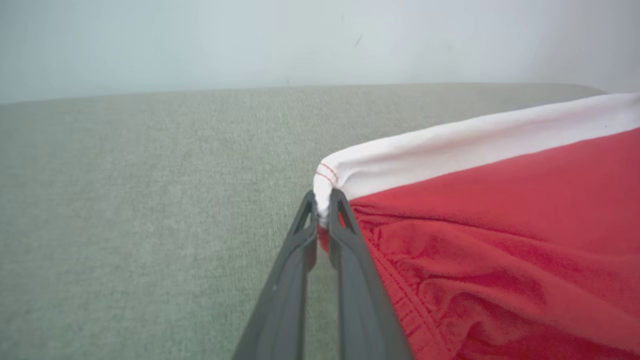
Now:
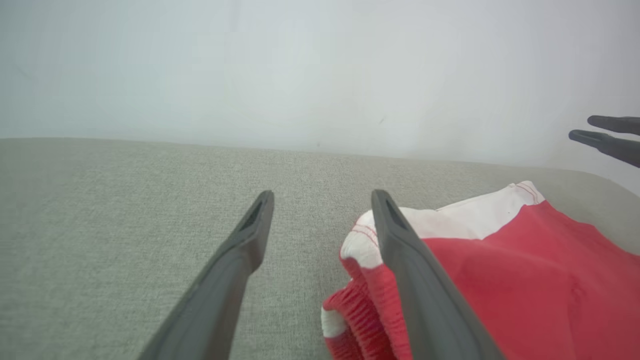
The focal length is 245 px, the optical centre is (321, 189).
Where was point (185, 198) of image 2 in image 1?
[122, 149]
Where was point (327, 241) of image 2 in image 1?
[283, 176]
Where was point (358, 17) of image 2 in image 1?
out of view
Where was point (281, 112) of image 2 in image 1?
[237, 43]
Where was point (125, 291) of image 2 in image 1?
[59, 252]
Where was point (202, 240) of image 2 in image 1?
[141, 190]
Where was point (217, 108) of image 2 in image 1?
[163, 47]
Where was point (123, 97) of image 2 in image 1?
[55, 50]
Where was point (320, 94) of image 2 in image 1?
[279, 14]
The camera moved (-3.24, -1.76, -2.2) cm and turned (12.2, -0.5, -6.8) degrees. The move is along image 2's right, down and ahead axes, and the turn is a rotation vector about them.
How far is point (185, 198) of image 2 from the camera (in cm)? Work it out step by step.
Same point in image 1: (122, 149)
Lens distortion: too large to triangulate
Depth by eye ≈ 21.6 cm
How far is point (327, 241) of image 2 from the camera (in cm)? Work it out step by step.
Same point in image 1: (283, 176)
Lens distortion: small
Corrected for the turn = (283, 176) rotated by (-12.2, 0.5, 6.8) degrees = (284, 224)
Disparity in x = 284 - 327 = -43 px
Pixels from centre = 284 - 321 = -37 px
Depth = (focal length * move right - pixels from centre * move ahead) / disparity = (245 * (-3.24) - (-37) * (-2.2)) / (-43) = (-793.8 - 81.4) / (-43) = -875.2 / (-43) = 20.4 cm
